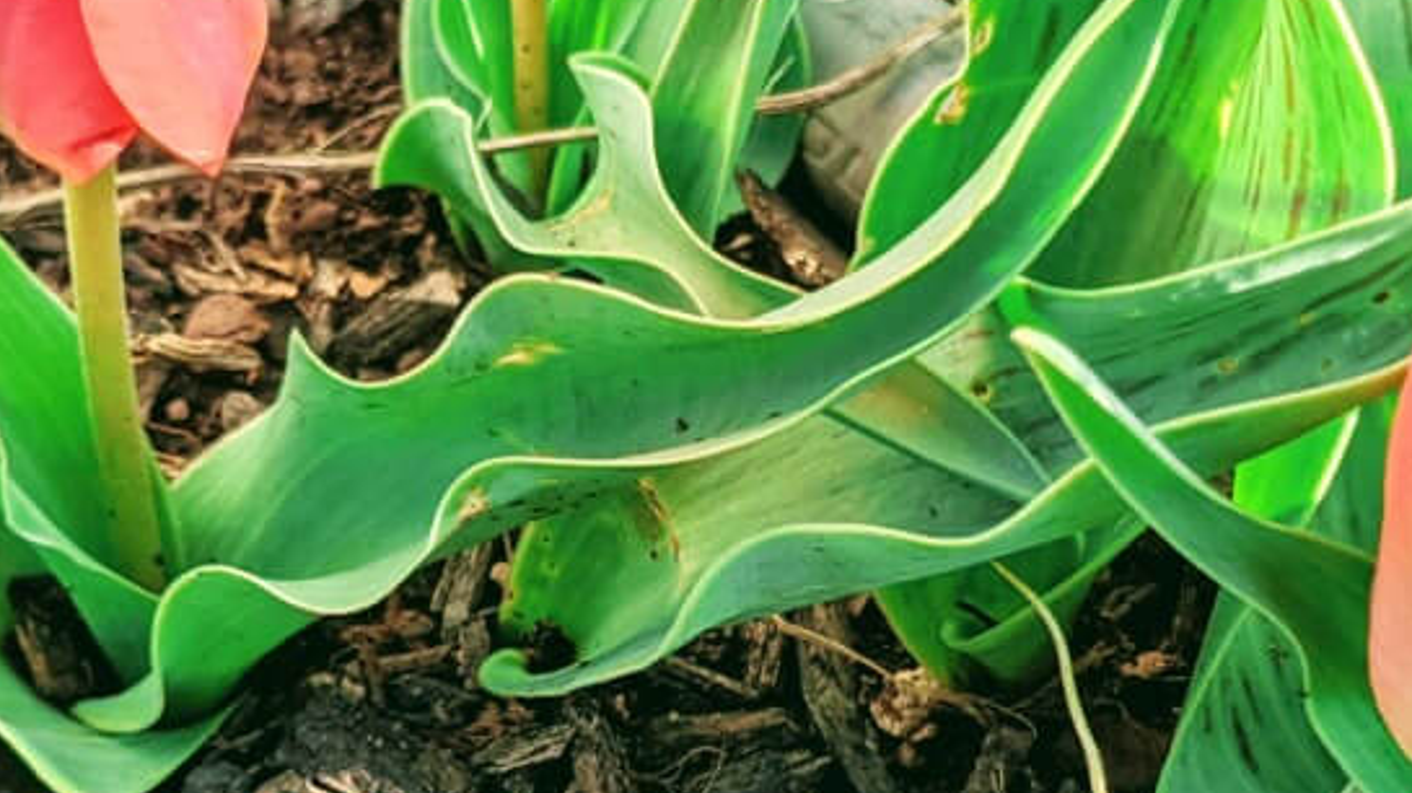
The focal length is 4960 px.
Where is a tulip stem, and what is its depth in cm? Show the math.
Location: (110, 377)
Edge pixels: (86, 174), (141, 589)
Size in pixels = sqrt((141 - 86)^2 + (589 - 174)^2) = 419 px
True size: about 4.2 cm
Depth = focal length * true size / size in pixels = 4960 * 4.2 / 419 = 49.7 cm
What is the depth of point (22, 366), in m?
0.510
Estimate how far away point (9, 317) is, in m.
0.508
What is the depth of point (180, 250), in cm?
59.0
